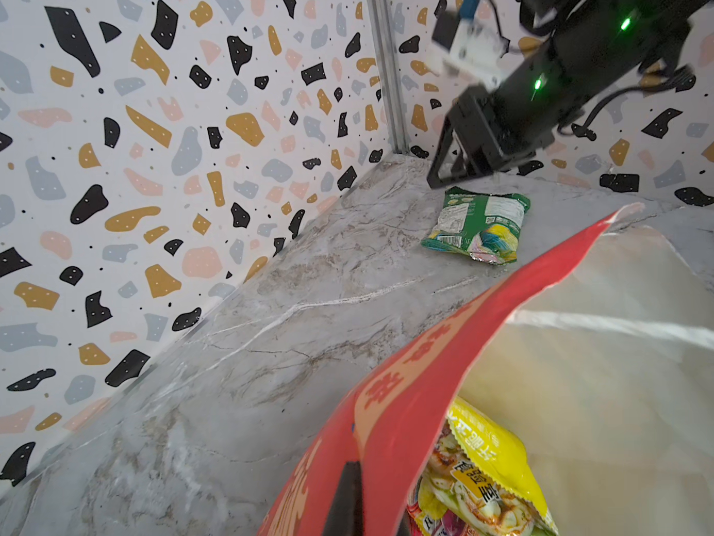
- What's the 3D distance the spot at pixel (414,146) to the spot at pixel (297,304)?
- Roughly 47.6 cm
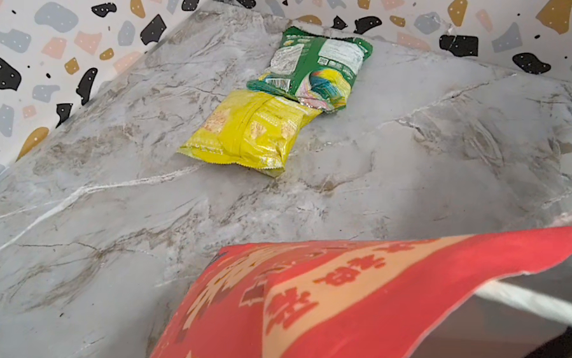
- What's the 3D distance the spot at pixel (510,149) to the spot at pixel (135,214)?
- Roughly 42.3 cm
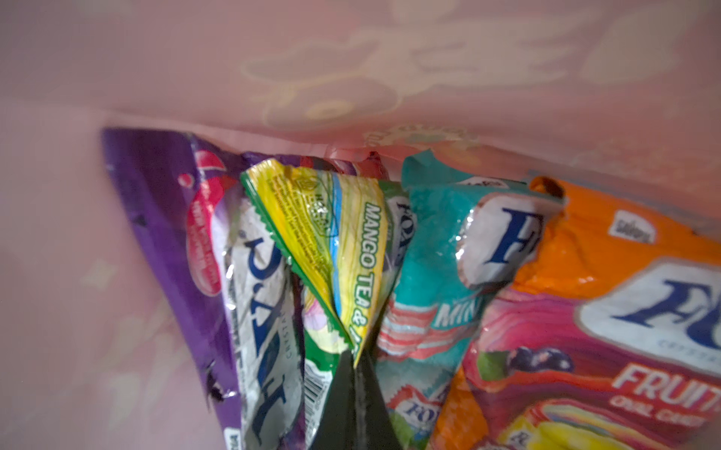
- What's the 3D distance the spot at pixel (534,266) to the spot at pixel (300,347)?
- Roughly 10.4 cm
